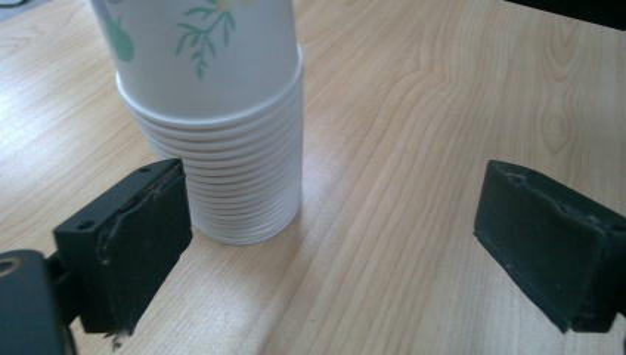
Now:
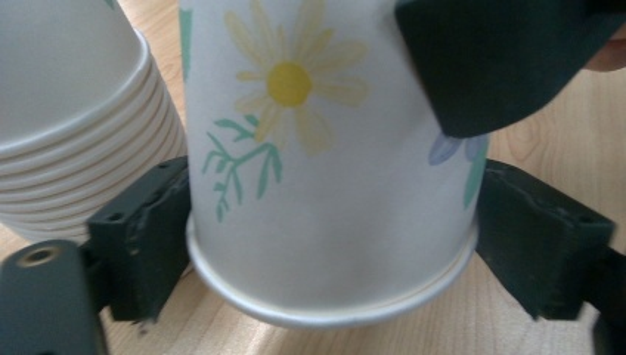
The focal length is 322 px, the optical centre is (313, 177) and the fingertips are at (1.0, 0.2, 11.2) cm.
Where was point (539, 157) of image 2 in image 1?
[570, 150]
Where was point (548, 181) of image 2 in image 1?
[578, 177]
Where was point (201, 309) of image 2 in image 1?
[293, 267]
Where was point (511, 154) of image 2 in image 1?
[546, 147]
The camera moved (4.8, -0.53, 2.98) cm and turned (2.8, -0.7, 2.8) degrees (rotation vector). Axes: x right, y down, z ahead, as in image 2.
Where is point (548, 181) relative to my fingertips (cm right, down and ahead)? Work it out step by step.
Same point in image 1: (578, 177)
Lens distortion: small
Without the rotation = (578, 177) rotated by (-2.8, 0.7, -2.8) degrees = (585, 180)
Parallax in x = 585 - 548 = 37 px
Pixels from centre = 585 - 313 = 272 px
Depth = (focal length * move right - pixels from centre * move ahead) / parallax = (322 * 4.8 - 272 * 2.98) / 37 = (1545.6 - 810.56) / 37 = 735.04 / 37 = 19.9 cm
Right of the camera: about 14.7 cm
Down from the camera: about 0.2 cm
From the fingertips = (right, down, depth) - fingertips = (14.7, 0.2, 19.9) - (1.0, 0.2, 11.2) = (13.7, 0.0, 8.7) cm
Is that point where the fingertips would close? no
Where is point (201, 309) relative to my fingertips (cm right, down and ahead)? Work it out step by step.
Same point in image 1: (293, 267)
Lens distortion: small
Without the rotation = (293, 267) rotated by (-2.8, 0.7, -2.8) degrees = (302, 285)
Parallax in x = 302 - 201 = 101 px
Pixels from centre = 302 - 313 = -11 px
Depth = (focal length * move right - pixels from centre * move ahead) / parallax = (322 * 4.8 - (-11) * 2.98) / 101 = (1545.6 - (-32.78)) / 101 = 1578.38 / 101 = 15.6 cm
Right of the camera = (x - centre x) * depth / focal length = (201 - 313) * 15.6 / 322 = -5.4 cm
Down from the camera = (y - centre y) * depth / focal length = (309 - 177) * 15.6 / 322 = 6.4 cm
From the fingertips = (right, down, depth) - fingertips = (-5.4, 6.4, 15.6) - (1.0, 0.2, 11.2) = (-6.4, 6.2, 4.4) cm
Is that point where the fingertips would close? no
